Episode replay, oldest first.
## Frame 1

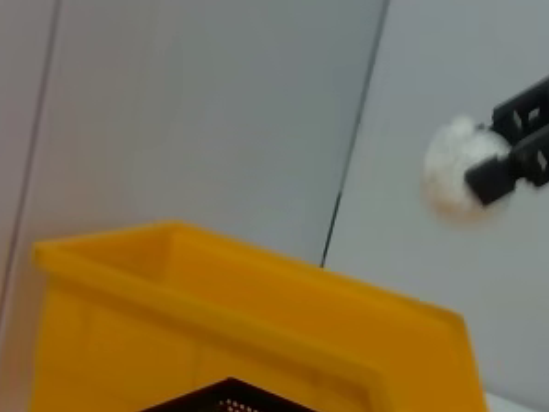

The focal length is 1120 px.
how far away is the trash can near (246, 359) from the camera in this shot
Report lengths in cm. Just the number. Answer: 50.6
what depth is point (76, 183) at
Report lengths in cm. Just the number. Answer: 62.1
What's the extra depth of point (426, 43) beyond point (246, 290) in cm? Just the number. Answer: 26.0
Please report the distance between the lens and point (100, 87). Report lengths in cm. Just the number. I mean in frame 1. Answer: 61.6
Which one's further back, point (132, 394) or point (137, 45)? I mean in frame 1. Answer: point (137, 45)
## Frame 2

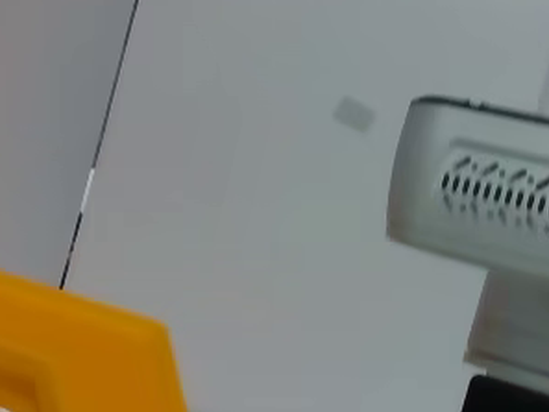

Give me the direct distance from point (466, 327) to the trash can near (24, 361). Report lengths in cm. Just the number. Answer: 44.8
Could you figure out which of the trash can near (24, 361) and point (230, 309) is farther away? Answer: point (230, 309)
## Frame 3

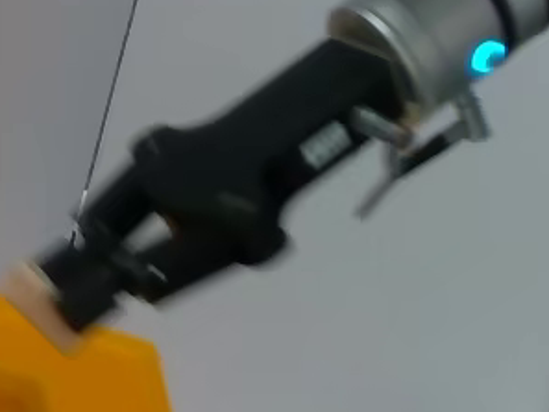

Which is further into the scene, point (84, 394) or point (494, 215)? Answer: point (494, 215)
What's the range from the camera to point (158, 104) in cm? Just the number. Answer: 90.5
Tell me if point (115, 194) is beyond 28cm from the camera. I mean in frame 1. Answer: yep
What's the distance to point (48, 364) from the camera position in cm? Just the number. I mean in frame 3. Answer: 59.4
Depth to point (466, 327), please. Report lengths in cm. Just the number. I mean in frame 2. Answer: 82.7
